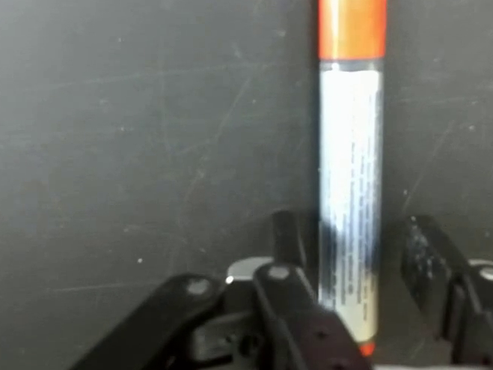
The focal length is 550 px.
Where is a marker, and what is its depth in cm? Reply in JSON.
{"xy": [349, 141], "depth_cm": 15.6}
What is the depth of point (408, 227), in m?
0.173
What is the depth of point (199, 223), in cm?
17.7
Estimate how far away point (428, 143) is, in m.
0.173
